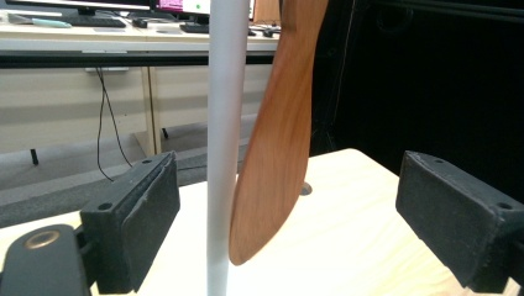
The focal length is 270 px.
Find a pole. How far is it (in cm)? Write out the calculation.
Pixel: (224, 123)
Edge pixels: (208, 147), (238, 148)
Span in pixels = sqrt((238 - 208)^2 + (148 - 147)^2) = 30 px
True span: about 1.8 cm
Distance from the camera = focal length * true span / span in pixels = 270 * 1.8 / 30 = 16.2 cm
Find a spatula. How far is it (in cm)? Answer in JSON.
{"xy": [278, 142], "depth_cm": 13.3}
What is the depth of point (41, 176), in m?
1.363
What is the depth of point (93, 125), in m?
1.249
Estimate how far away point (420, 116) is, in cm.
123.9
